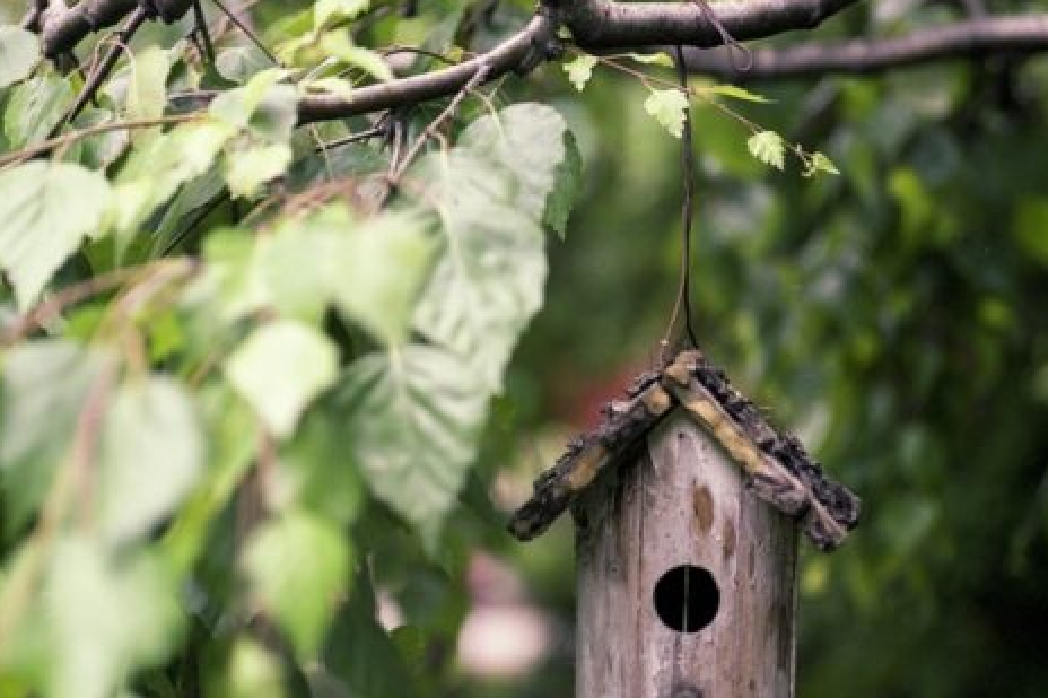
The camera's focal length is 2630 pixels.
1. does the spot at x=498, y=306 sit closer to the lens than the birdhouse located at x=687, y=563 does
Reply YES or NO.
YES
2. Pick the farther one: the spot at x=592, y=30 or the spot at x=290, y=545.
The spot at x=592, y=30
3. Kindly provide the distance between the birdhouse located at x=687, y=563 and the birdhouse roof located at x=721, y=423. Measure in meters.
~0.073 m
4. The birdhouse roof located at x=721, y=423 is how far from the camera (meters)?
~1.265 m
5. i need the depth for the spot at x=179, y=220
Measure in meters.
~1.117 m
